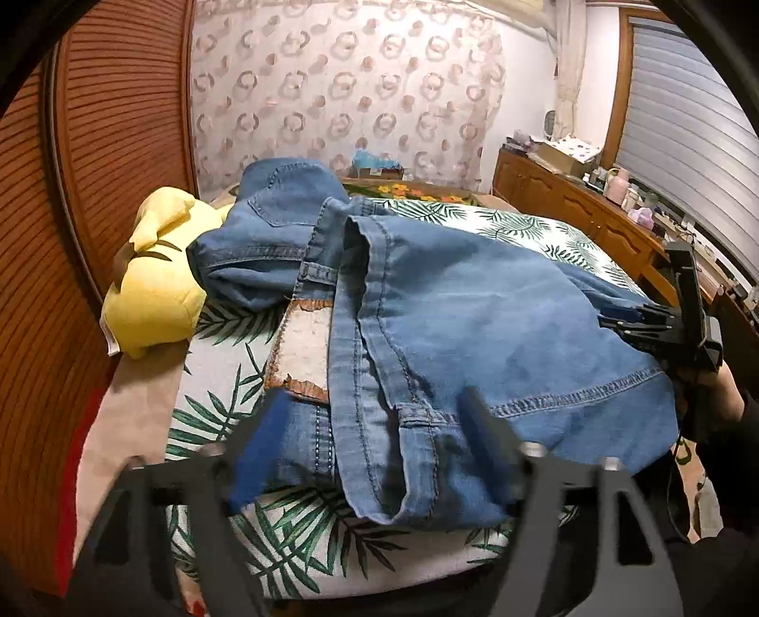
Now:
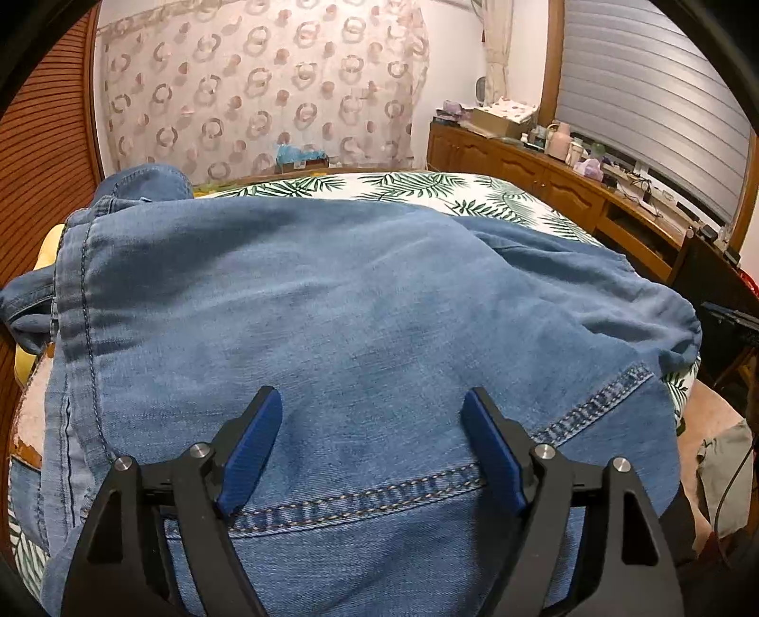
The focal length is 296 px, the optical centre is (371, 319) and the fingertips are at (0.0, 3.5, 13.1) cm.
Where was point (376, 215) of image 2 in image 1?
[516, 256]
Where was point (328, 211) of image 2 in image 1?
[492, 248]
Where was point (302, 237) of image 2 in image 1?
[481, 262]
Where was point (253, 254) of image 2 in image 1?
[462, 269]
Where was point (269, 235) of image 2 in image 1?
[468, 258]
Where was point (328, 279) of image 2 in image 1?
[499, 293]
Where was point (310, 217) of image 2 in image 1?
[484, 249]
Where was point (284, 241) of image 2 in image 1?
[474, 263]
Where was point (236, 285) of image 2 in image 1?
[453, 287]
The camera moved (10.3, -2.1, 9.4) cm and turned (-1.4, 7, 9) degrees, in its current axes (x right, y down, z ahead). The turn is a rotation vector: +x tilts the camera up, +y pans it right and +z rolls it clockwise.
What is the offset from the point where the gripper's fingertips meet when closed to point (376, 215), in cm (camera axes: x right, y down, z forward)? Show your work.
In image 1: (516, 256)
Lens distortion: too large to triangulate
Depth ≈ 19.5 cm
Right of the camera ≈ 0.3 cm
Down from the camera ≈ -7.2 cm
From the fingertips = (right, down, depth) - fingertips = (0.3, -7.2, 19.5) - (0.0, 3.5, 13.1) = (0.3, -10.7, 6.4) cm
Between the fingers? no
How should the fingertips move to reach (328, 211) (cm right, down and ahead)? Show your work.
In image 1: (492, 248)
Lens distortion: too large to triangulate
Depth ≈ 17.9 cm
Right of the camera ≈ -2.8 cm
Down from the camera ≈ -6.9 cm
From the fingertips = (right, down, depth) - fingertips = (-2.8, -6.9, 17.9) - (0.0, 3.5, 13.1) = (-2.8, -10.4, 4.8) cm
Between the fingers? no
